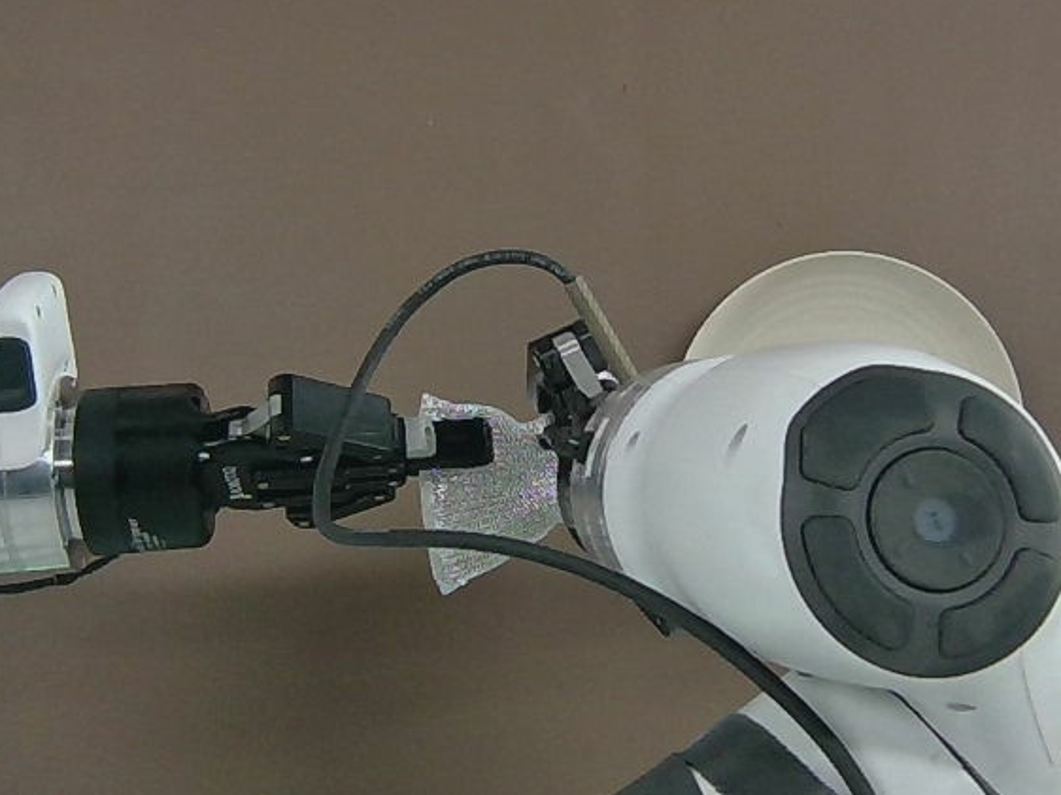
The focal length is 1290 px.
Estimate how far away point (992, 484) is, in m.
0.291
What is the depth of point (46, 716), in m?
0.824
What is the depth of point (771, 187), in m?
0.876
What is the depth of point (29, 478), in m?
0.531
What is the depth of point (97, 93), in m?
0.879
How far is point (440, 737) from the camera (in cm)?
83.8
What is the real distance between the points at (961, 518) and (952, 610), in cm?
2.1
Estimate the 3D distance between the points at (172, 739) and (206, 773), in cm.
3.1
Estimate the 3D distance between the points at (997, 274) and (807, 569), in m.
0.631
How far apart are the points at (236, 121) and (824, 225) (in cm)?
40.5
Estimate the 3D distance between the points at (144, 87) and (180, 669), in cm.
39.1
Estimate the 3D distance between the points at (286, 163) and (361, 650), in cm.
33.0
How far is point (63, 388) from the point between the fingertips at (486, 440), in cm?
18.7
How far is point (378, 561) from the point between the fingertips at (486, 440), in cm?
27.1
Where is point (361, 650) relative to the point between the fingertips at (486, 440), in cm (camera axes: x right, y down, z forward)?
-10.3, 14.9, 23.4
